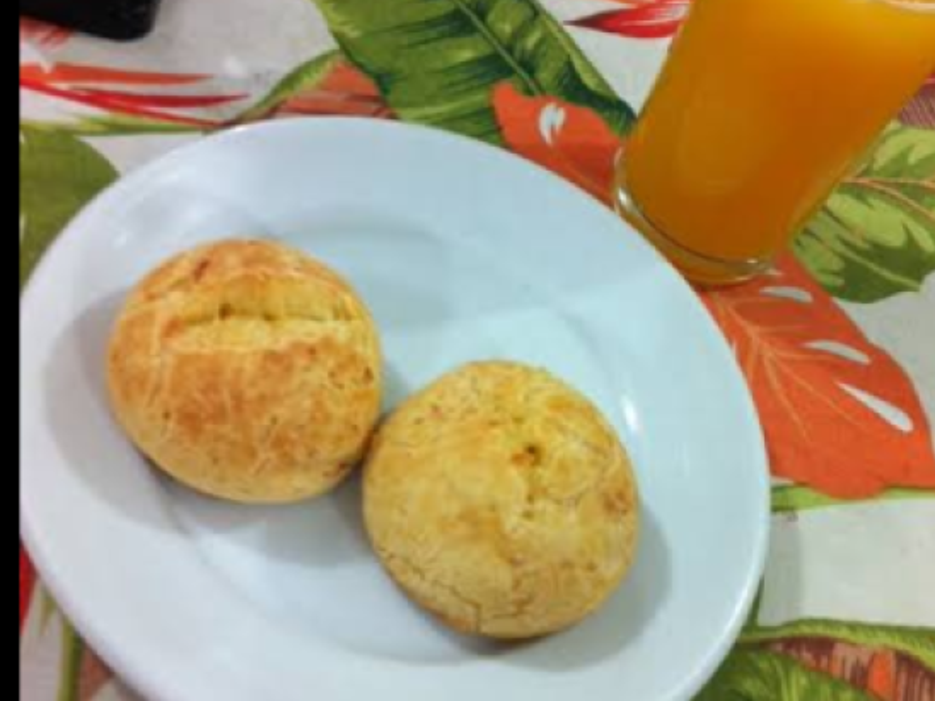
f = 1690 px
farthest of the cracked cheese bread roll at <248, 370> and point <787, 521>: point <787, 521>
depth gap point <323, 7> vs point <396, 572> (cm): 15
point <232, 92> camera depth (cm): 56
the cracked cheese bread roll at <248, 370> distance from point <396, 572> (cm): 7
